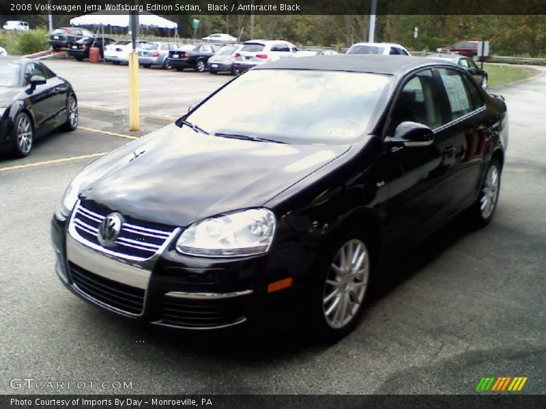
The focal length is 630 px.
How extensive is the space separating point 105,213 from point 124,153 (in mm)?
930

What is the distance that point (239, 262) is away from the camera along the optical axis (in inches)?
123

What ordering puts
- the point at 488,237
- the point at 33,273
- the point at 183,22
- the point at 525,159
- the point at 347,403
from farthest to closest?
the point at 183,22
the point at 525,159
the point at 488,237
the point at 33,273
the point at 347,403

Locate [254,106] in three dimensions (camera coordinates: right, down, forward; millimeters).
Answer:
(-141, -735, 4723)

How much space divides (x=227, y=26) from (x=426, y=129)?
7504cm

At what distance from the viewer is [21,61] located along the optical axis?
10133mm

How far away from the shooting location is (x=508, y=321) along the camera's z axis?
13.5 ft

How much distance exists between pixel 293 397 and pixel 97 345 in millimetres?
1207

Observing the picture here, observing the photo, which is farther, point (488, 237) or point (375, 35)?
point (375, 35)

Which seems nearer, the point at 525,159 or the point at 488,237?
the point at 488,237

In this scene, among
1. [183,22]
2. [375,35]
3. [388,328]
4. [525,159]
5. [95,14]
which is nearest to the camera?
[388,328]

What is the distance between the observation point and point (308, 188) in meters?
3.47

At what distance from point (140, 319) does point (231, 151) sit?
1272mm

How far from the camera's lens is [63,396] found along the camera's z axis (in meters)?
3.10

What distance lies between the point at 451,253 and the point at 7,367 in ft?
11.8

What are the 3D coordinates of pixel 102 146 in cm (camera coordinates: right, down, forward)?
(-278, -94, 1024)

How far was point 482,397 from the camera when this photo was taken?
10.5ft

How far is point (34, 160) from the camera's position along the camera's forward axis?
8.96 metres

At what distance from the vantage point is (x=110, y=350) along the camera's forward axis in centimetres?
355

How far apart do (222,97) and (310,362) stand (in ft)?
7.92

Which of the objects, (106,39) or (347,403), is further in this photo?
(106,39)

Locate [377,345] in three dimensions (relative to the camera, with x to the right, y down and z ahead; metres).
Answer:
(0.62, 0.84, 3.73)

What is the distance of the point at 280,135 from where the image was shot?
4.28m
